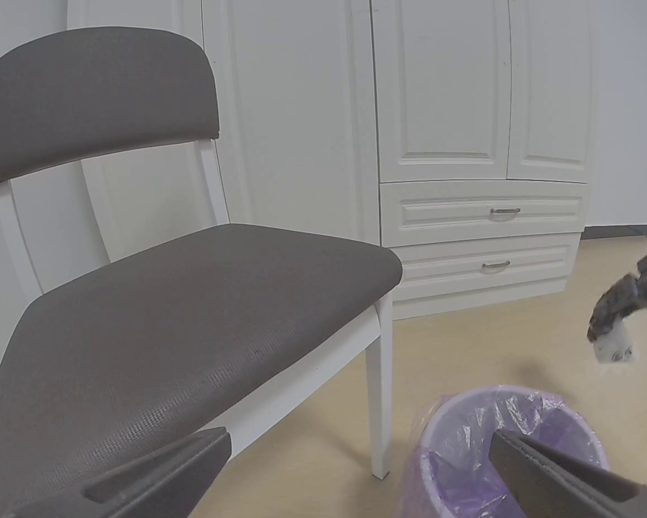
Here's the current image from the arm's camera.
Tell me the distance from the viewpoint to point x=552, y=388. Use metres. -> Somewhere near 0.534 metres.
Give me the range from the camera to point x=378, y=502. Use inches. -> 15.4 inches, roughly.
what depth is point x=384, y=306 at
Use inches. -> Looks like 12.1 inches.
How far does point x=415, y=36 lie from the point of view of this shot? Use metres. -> It's 0.606 metres away.
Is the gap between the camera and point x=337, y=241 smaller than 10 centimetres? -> No.
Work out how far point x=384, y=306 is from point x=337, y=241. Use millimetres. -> Best guess: 94 millimetres.
